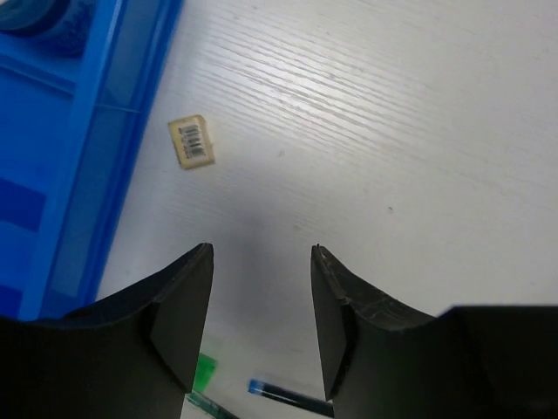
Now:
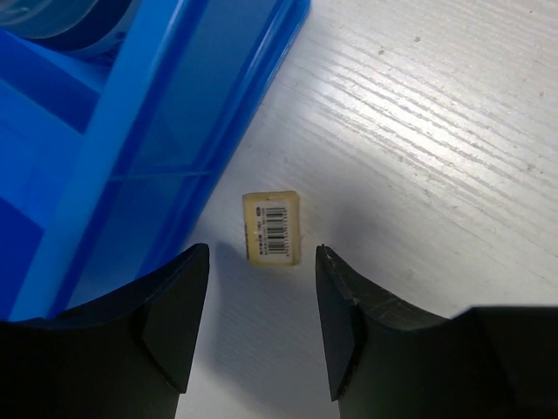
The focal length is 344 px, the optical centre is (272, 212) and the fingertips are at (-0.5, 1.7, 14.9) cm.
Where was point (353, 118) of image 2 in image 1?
[228, 62]
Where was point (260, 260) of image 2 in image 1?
[188, 163]
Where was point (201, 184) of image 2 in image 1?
[138, 120]
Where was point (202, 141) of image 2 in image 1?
[134, 88]
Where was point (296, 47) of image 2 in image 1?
[182, 20]
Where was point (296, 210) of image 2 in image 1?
[204, 128]
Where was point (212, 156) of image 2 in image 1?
[141, 99]
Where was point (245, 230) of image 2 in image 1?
[174, 145]
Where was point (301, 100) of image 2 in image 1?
[193, 55]
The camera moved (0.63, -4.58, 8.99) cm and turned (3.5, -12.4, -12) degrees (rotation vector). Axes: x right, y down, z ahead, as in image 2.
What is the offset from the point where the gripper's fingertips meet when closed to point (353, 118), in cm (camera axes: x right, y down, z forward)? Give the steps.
Same point in image 1: (228, 62)
Lens distortion: small, but the point shifts too little to triangulate reliably
Depth by eye ≈ 14.5 cm
Right of the camera = (x - centre x) * depth / focal length = (353 - 272) * 14.5 / 344 = 3.4 cm
Down from the camera = (y - centre y) * depth / focal length = (118 - 212) * 14.5 / 344 = -4.0 cm
Offset = (right, down, depth) - fingertips = (3.4, -4.0, 14.5) - (-0.5, 1.7, 14.9) = (3.9, -5.7, -0.4) cm
Between the fingers? no
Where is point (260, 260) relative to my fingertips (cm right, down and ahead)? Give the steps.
Same point in image 1: (188, 163)
Lens distortion: small
With the camera's turn undone = (188, 163) rotated by (-3.5, 12.4, 12) degrees = (273, 177)
Parallax in y = 177 - 260 = -83 px
Pixels from centre = 177 - 212 = -35 px
Depth = (focal length * move down - pixels from centre * move ahead) / parallax = (344 * (-4.58) - (-35) * 8.99) / (-83) = (-1575.52 - (-314.65)) / (-83) = -1260.87 / (-83) = 15.2 cm
Right of the camera = (x - centre x) * depth / focal length = (260 - 272) * 15.2 / 344 = -0.5 cm
Down from the camera = (y - centre y) * depth / focal length = (260 - 212) * 15.2 / 344 = 2.1 cm
Offset = (right, down, depth) - fingertips = (-0.5, 2.1, 15.2) - (-0.5, 1.7, 14.9) = (0.0, 0.4, 0.3) cm
Between the fingers? yes
